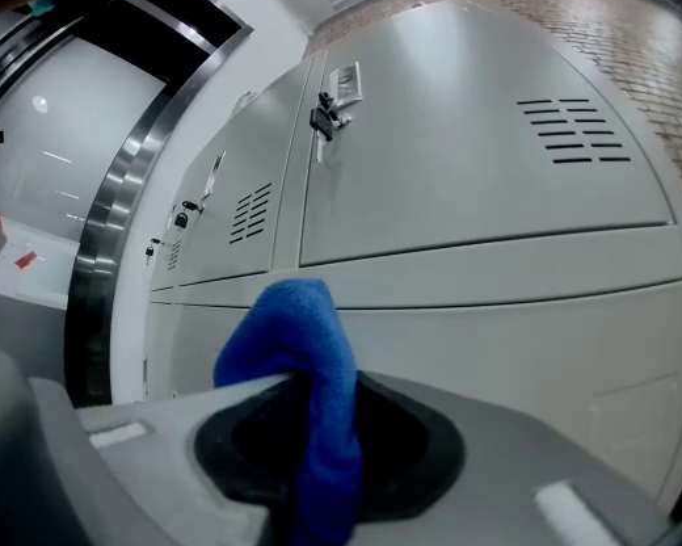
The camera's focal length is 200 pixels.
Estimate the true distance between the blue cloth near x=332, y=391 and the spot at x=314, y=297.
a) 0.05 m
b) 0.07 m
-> a
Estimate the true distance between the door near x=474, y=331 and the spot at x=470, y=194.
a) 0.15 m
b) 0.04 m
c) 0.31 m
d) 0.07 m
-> d
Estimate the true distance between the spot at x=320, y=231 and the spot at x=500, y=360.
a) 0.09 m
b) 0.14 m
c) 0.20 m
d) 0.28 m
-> b
